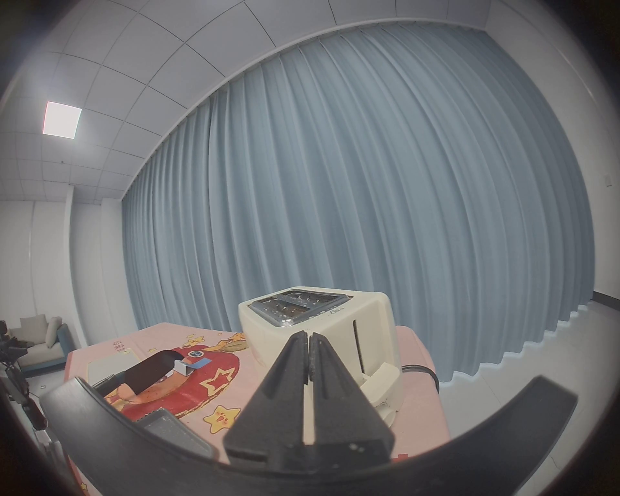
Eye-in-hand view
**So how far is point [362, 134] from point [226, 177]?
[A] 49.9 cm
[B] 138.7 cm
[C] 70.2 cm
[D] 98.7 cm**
[D]

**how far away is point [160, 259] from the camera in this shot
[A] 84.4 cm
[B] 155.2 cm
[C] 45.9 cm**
[B]

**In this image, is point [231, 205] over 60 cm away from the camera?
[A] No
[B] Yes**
[B]

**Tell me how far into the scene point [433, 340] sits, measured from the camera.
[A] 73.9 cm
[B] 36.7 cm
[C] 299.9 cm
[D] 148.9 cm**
[A]

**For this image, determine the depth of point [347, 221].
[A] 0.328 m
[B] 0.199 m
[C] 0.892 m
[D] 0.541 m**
[C]

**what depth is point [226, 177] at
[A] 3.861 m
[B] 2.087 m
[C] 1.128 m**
[C]

